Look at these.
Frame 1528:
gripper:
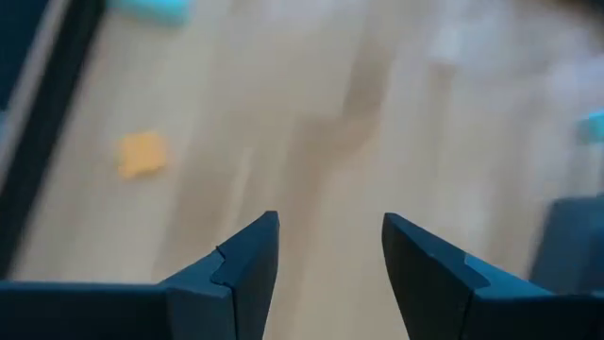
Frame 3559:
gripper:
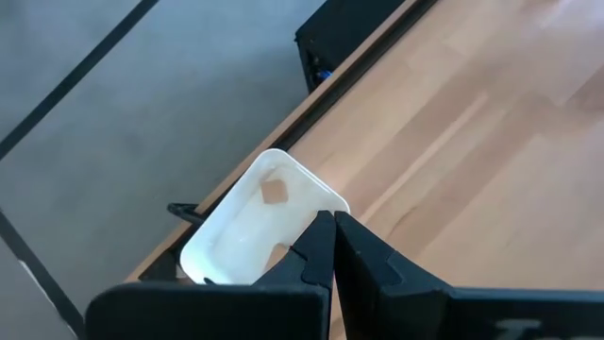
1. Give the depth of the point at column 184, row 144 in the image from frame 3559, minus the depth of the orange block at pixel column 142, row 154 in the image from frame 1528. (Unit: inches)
44.7 inches.
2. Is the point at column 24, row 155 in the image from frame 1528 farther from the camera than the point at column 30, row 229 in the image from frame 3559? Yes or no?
No.
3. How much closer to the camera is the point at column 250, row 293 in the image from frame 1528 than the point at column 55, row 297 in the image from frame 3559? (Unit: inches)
50.9 inches.
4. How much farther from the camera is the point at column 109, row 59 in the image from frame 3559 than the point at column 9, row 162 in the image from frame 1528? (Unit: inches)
49.0 inches.
